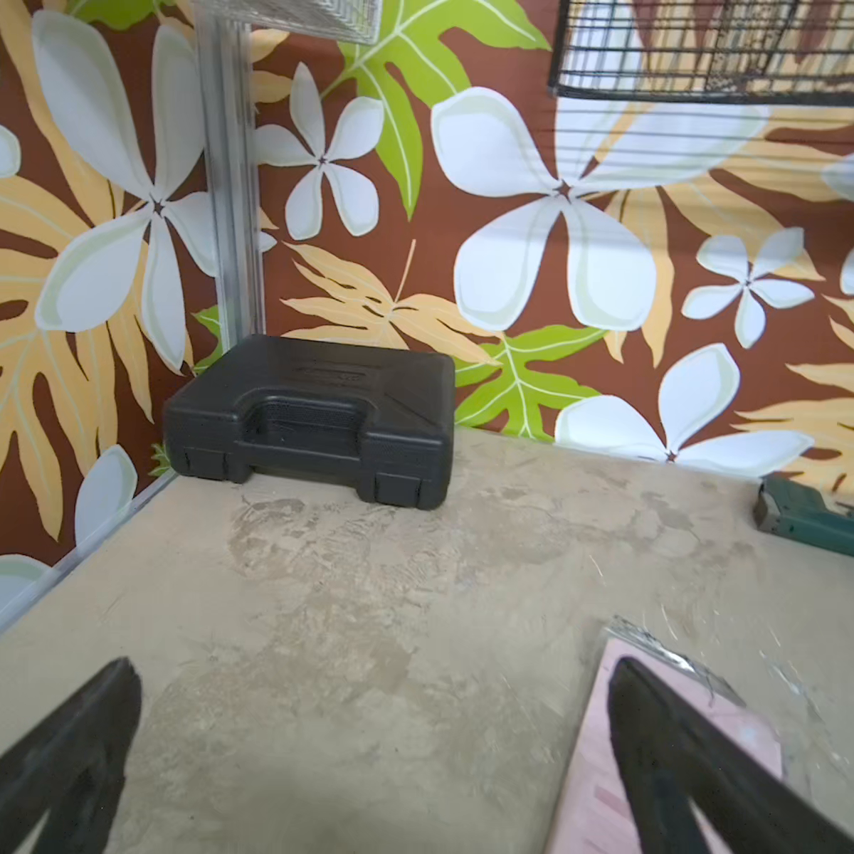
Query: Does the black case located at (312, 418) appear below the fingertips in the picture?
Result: No
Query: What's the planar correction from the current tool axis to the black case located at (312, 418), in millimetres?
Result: 51 mm left; 83 mm down
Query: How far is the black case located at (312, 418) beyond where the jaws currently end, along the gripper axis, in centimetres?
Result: Approximately 27.9 cm
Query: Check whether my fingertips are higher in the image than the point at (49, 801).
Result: Yes
